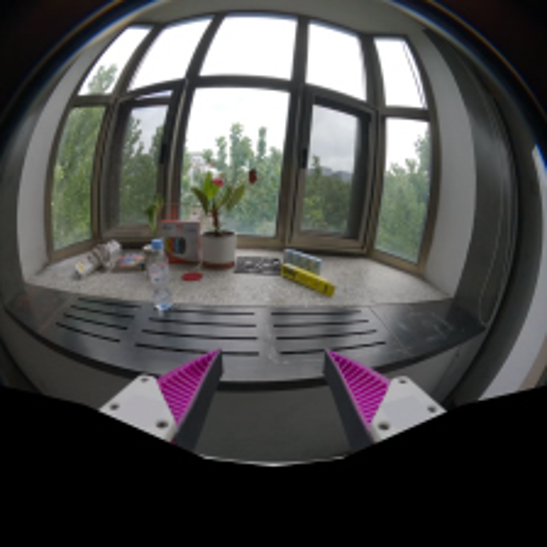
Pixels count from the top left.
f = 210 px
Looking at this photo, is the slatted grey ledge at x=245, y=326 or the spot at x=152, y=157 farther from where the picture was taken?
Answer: spot at x=152, y=157
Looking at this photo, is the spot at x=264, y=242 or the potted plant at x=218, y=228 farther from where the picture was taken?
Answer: spot at x=264, y=242
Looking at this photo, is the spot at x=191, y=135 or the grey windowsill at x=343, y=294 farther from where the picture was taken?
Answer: spot at x=191, y=135
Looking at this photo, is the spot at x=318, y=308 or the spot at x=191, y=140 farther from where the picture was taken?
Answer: spot at x=191, y=140
